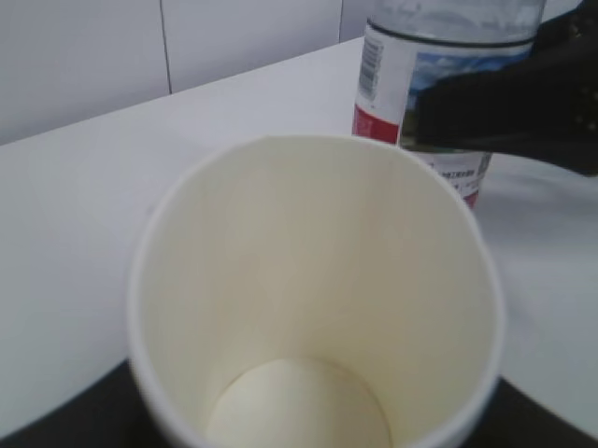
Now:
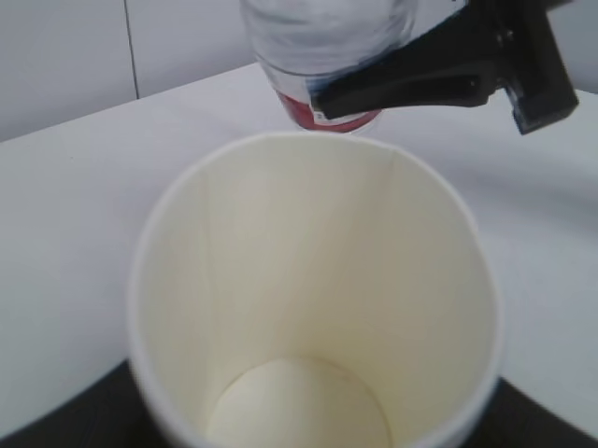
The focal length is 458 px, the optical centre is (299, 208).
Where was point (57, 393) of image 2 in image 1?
[111, 320]
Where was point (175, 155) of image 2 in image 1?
[205, 139]
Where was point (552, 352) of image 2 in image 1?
[555, 296]
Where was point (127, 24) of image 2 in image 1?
[161, 26]
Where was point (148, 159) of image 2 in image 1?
[181, 142]
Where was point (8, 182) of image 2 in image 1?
[59, 162]
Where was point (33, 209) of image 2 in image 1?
[82, 183]
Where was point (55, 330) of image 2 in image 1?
[107, 274]
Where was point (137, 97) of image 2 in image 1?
[170, 92]
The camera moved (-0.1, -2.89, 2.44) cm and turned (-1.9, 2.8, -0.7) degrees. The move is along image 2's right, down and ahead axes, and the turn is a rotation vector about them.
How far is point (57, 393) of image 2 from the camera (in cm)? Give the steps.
Same point in image 1: (111, 320)
Lens distortion: small
Corrected for the turn = (111, 320) rotated by (1.9, -2.8, 0.7) degrees = (85, 304)
Disparity in y = 304 - 393 = -89 px
Pixels from centre = 304 - 208 = 96 px
Depth = (focal length * move down - pixels from centre * move ahead) / disparity = (458 * (-2.89) - 96 * 2.44) / (-89) = (-1323.62 - 234.24) / (-89) = -1557.86 / (-89) = 17.5 cm
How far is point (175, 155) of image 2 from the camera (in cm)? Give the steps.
Same point in image 1: (205, 139)
Lens distortion: small
Corrected for the turn = (205, 139) rotated by (1.9, -2.8, 0.7) degrees = (182, 121)
Disparity in y = 121 - 155 = -34 px
Pixels from centre = 121 - 208 = -87 px
Depth = (focal length * move down - pixels from centre * move ahead) / disparity = (458 * (-2.89) - (-87) * 2.44) / (-34) = (-1323.62 - (-212.28)) / (-34) = -1111.34 / (-34) = 32.7 cm
